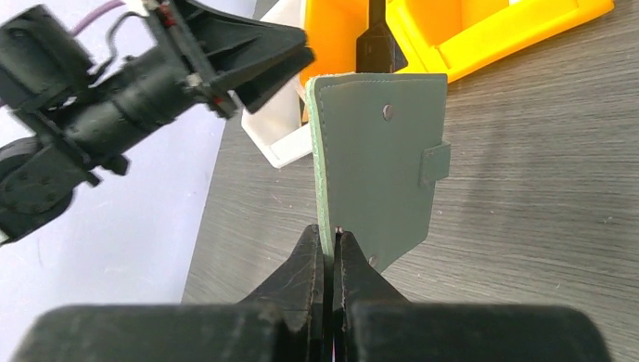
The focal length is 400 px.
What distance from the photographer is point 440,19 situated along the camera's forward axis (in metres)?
0.316

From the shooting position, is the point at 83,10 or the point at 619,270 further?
the point at 83,10

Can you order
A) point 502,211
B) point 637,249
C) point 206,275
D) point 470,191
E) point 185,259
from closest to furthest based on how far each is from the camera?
1. point 637,249
2. point 502,211
3. point 470,191
4. point 206,275
5. point 185,259

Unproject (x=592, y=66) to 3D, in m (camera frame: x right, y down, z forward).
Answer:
(0.173, -0.073, 0.247)

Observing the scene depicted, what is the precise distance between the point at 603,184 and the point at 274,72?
0.260m

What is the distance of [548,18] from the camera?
242 millimetres

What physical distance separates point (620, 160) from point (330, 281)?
0.693 ft

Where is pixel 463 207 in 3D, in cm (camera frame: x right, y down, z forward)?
(10.9, 2.0, 29.8)

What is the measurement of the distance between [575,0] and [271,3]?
0.585 m

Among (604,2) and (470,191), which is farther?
(470,191)

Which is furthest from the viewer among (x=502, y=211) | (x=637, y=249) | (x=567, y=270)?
(x=502, y=211)

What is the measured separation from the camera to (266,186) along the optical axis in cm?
55.9

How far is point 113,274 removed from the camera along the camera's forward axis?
72.0 cm

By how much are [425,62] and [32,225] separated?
0.328 m

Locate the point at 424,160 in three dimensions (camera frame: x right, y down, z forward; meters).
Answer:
(0.046, -0.009, 0.174)

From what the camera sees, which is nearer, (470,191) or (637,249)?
(637,249)

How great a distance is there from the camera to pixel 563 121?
0.253 meters

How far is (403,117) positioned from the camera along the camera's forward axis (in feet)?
0.499

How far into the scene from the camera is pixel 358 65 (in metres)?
0.421

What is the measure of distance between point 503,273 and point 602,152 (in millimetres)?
96

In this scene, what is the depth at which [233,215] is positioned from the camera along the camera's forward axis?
624 millimetres

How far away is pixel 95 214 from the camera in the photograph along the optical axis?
70.1 cm

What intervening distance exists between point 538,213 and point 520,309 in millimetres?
251
